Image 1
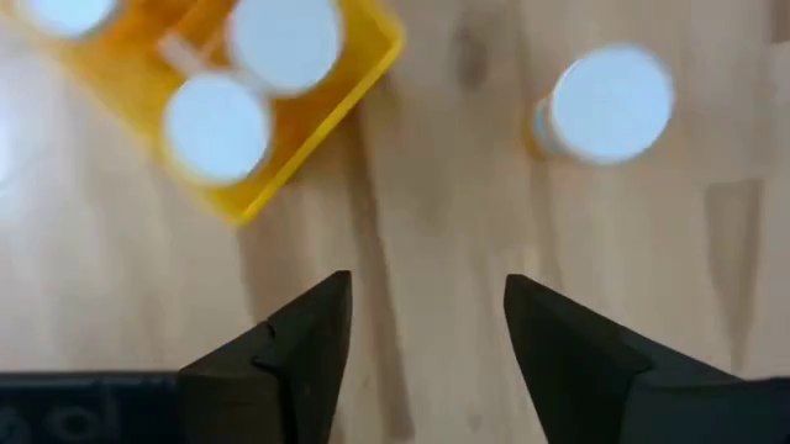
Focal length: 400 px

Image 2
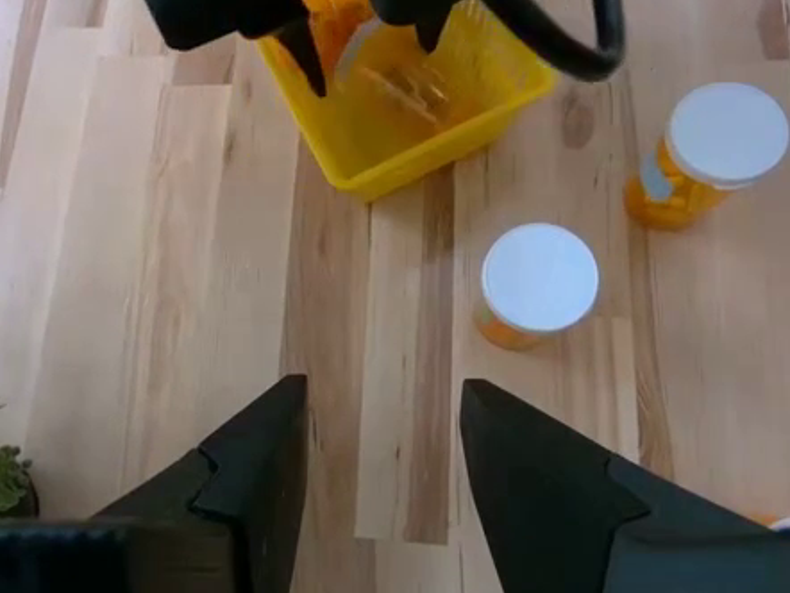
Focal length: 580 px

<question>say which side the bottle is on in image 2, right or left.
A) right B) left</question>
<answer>A</answer>
